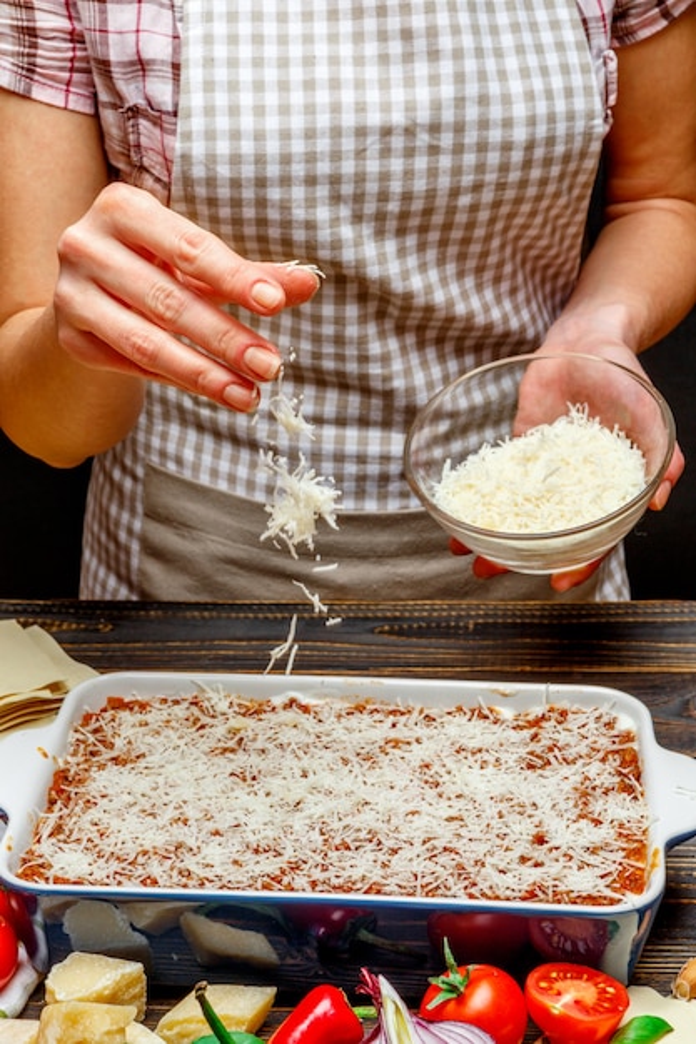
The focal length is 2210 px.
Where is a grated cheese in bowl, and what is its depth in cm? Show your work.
Position in the image: (541, 466)
Endpoints: (408, 479), (675, 436)
Size in the image = sqrt((675 - 408)**2 + (479 - 436)**2) = 270 px
Actual size ~ 14.9 cm
Depth = focal length * actual size / size in the image = 2210 * 14.9 / 270 = 122.0 cm
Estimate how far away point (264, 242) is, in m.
1.278
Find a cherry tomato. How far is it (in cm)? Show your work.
Position in the image: (478, 999)
Endpoints: (431, 981), (526, 1019)
Size in the image = sqrt((526 - 431)**2 + (1019 - 981)**2) = 102 px
Actual size ~ 4.6 cm
Depth = focal length * actual size / size in the image = 2210 * 4.6 / 102 = 99.7 cm
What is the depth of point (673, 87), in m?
1.330
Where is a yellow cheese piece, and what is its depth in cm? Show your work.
Position in the image: (97, 981)
Endpoints: (47, 976), (146, 986)
Size in the image = sqrt((146 - 47)**2 + (986 - 976)**2) = 100 px
Actual size ~ 4.5 cm
Depth = focal length * actual size / size in the image = 2210 * 4.5 / 100 = 99.5 cm
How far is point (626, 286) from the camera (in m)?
1.332
